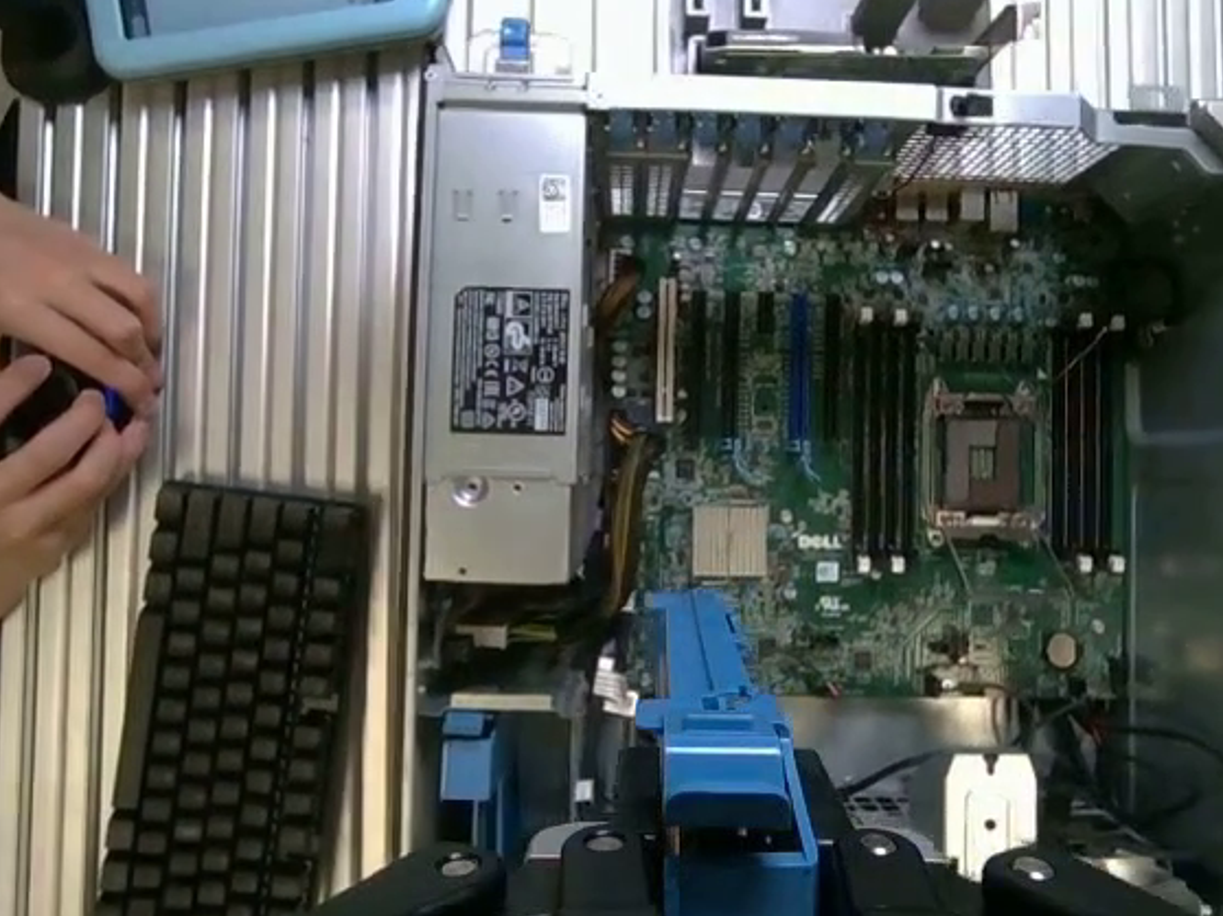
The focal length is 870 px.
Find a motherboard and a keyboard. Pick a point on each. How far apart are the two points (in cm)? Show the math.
Motherboard: pixel (879, 404), depth ≈ 52.8 cm
Keyboard: pixel (255, 579), depth ≈ 50.4 cm
Difference in the image plane ≈ 38.6 cm
Depth difference = 52.8 − 50.4 = 2.4 cm
Straight-line distance = √(difference in the image plane² + depth difference²) = √(38.6² + 2.4²) = 38.7 cm
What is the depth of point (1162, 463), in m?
0.50
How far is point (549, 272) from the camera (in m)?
0.38
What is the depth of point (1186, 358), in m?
0.48
